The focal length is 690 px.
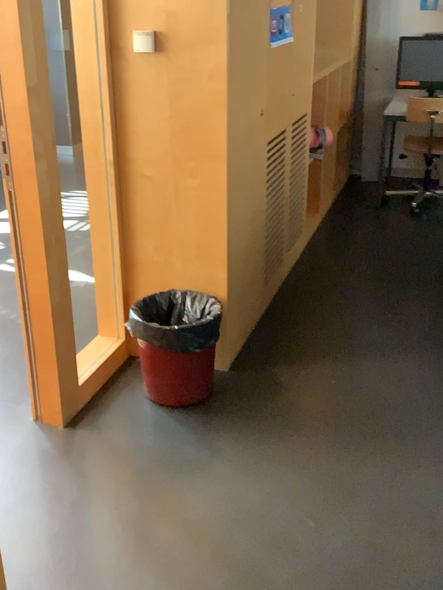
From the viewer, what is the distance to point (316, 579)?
1.98 m

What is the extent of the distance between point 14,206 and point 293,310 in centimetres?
172

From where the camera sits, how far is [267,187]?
3.46 metres

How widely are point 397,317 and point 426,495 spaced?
1367 mm

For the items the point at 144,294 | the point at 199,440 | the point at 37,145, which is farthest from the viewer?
the point at 144,294

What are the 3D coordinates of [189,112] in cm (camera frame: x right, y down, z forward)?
(-12, -71, 266)

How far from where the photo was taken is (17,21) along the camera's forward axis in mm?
2072

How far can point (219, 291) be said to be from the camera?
9.53 feet

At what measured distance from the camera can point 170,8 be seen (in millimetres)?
2515

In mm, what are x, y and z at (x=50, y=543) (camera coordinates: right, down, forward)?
(-511, 742, 2094)

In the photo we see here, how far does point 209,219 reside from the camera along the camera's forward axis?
2.81m

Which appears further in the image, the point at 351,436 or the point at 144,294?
the point at 144,294

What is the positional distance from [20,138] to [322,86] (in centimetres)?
305

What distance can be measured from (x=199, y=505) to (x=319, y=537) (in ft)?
1.29

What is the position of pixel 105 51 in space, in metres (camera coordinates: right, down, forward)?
(-0.45, -0.94, 2.63)

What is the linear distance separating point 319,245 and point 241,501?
251cm

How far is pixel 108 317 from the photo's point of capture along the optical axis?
10.3ft

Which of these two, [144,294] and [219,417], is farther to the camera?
[144,294]

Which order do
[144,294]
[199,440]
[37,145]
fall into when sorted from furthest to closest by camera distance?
[144,294]
[199,440]
[37,145]

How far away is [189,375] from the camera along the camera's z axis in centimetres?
275

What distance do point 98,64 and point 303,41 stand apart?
1359mm

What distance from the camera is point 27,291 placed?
2.48 metres

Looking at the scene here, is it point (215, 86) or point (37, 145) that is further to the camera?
point (215, 86)
